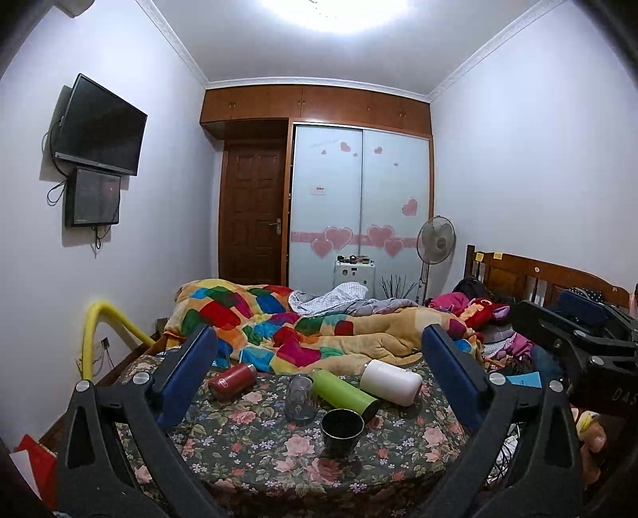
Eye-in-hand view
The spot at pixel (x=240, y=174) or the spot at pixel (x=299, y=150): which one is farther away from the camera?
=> The spot at pixel (x=240, y=174).
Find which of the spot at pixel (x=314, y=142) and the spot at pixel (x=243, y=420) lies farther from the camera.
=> The spot at pixel (x=314, y=142).
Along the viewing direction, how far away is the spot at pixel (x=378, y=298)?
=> 2.43 m.
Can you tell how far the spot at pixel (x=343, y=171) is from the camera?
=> 2.32 m.
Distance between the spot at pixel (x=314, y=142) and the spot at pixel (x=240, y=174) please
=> 1.11 m.
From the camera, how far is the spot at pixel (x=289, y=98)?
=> 2.15 m.
